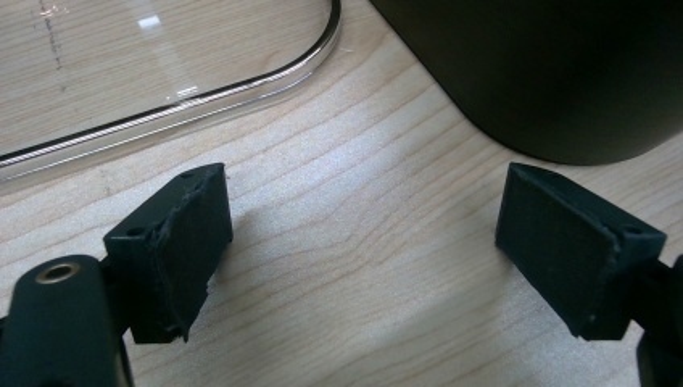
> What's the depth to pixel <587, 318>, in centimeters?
6.4 centimeters
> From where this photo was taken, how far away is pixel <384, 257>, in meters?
0.100 meters
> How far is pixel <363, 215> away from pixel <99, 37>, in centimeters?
12.1 centimeters
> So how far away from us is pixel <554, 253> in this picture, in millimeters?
72 millimeters
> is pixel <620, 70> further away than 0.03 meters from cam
yes
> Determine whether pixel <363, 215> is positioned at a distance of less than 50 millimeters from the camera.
no
